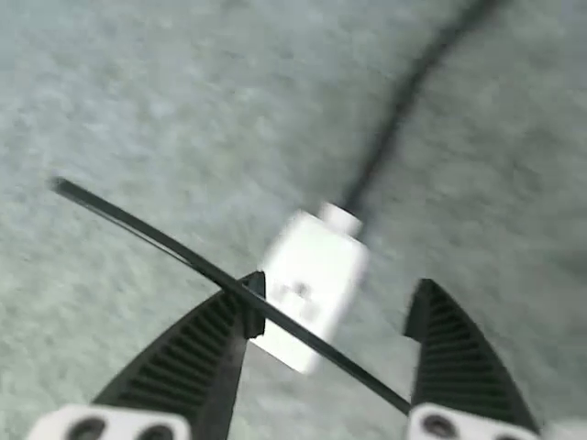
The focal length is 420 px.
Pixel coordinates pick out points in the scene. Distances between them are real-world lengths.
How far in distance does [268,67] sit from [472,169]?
9.4cm

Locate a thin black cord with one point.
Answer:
(147, 235)

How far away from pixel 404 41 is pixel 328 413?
0.153 meters

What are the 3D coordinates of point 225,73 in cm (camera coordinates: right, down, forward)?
(-2.9, -6.4, 18.8)

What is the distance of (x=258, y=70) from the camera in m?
0.182

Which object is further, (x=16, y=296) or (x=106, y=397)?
(x=16, y=296)

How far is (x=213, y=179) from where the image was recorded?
0.188 m

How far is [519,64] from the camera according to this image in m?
0.146

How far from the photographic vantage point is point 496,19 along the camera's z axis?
5.82 inches

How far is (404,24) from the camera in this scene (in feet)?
0.524

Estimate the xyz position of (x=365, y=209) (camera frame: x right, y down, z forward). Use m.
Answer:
(0.030, -0.003, 0.164)

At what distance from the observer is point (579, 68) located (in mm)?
140

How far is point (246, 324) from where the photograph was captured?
11.6 centimetres

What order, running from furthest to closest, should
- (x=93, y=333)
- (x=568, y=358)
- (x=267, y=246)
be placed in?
(x=93, y=333)
(x=267, y=246)
(x=568, y=358)

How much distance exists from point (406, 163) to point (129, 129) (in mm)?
137

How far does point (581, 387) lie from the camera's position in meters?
0.144

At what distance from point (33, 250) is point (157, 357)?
19.2cm
